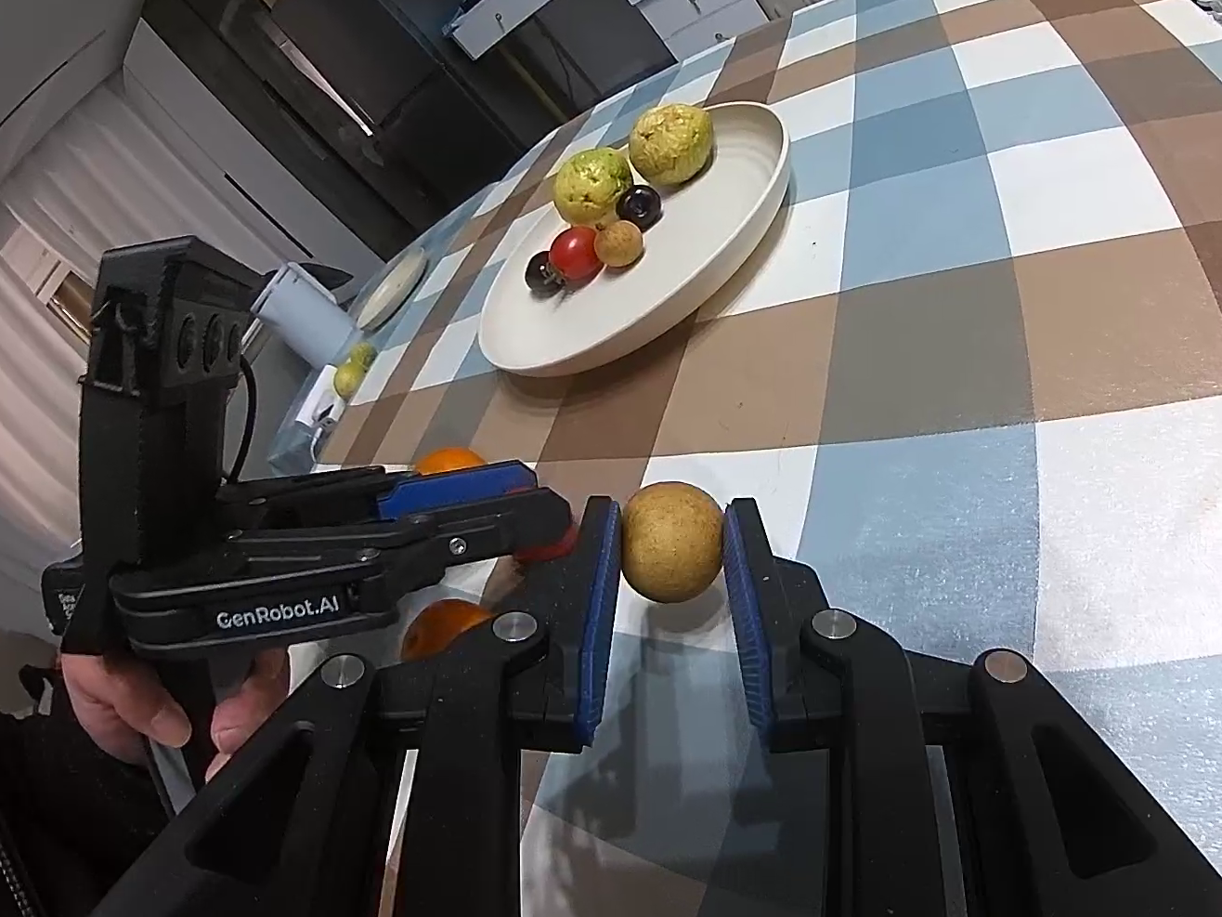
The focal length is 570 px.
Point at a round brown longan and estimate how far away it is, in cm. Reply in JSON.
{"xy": [672, 540], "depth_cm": 12.2}
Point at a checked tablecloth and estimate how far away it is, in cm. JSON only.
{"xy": [1059, 255], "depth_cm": 15.5}
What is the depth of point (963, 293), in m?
0.173
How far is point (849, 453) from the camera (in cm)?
16.5
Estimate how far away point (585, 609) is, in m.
0.085
